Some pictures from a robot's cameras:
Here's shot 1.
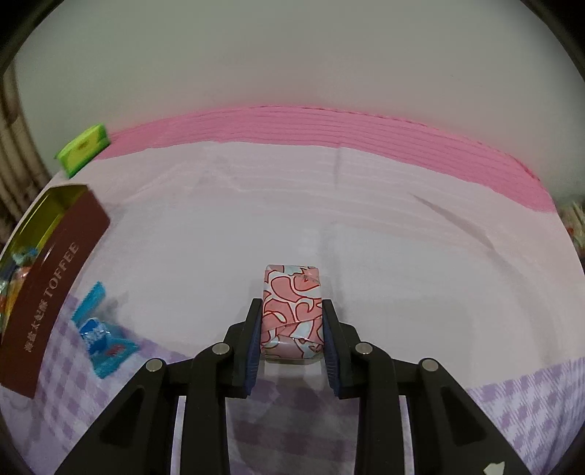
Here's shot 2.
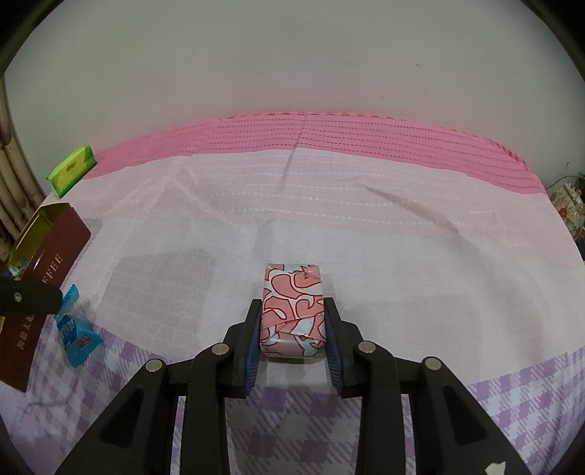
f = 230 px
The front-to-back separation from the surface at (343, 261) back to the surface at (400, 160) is three inches.
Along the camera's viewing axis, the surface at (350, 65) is eleven inches out.
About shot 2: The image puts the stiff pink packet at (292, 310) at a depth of four inches.
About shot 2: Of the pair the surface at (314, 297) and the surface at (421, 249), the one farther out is the surface at (421, 249).
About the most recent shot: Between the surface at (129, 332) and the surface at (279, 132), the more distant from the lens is the surface at (279, 132).
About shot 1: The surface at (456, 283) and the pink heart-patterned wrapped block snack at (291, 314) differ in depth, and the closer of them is the pink heart-patterned wrapped block snack at (291, 314).
